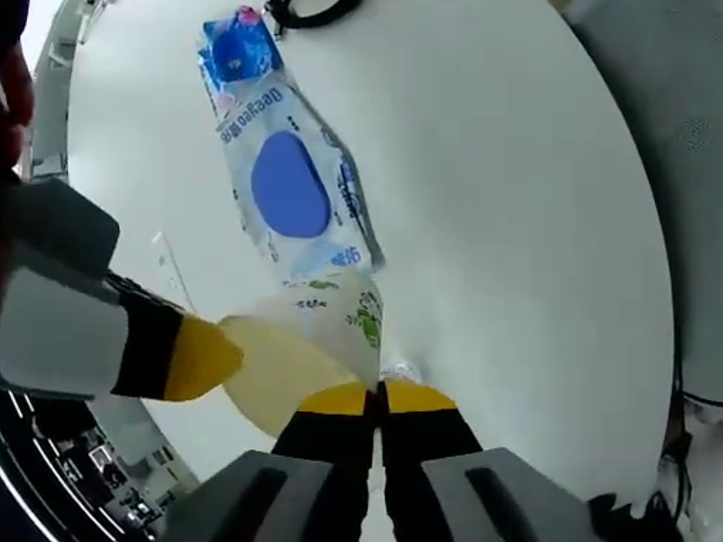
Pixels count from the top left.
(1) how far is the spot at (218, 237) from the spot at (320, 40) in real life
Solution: 0.26 metres
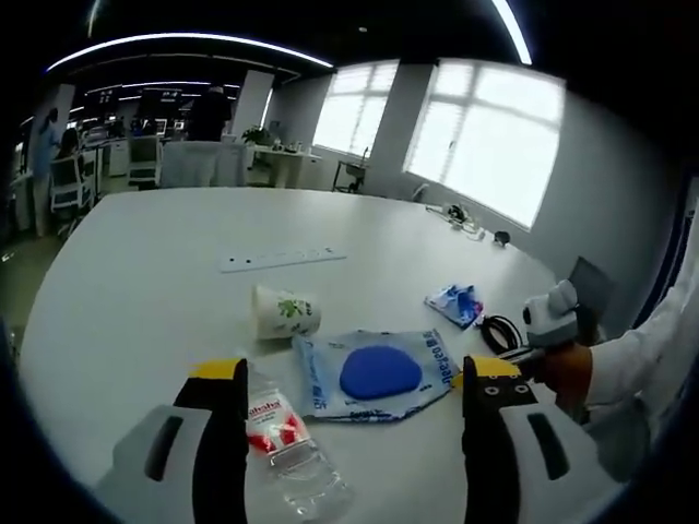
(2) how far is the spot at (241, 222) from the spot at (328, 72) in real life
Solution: 4.99 metres
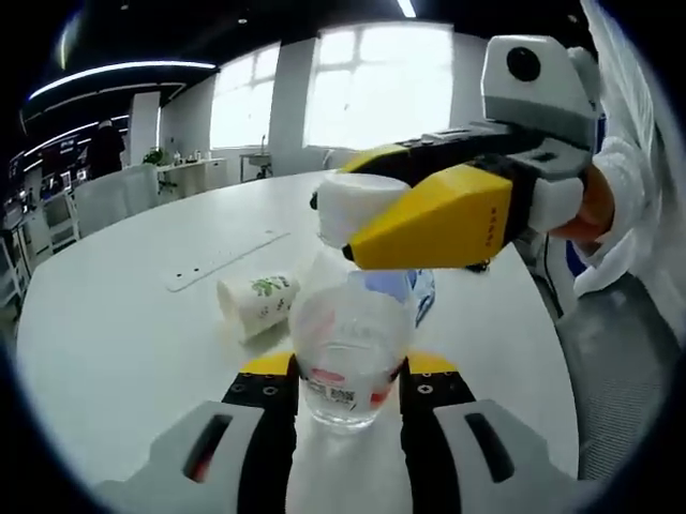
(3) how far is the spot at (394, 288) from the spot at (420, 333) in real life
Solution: 0.20 metres
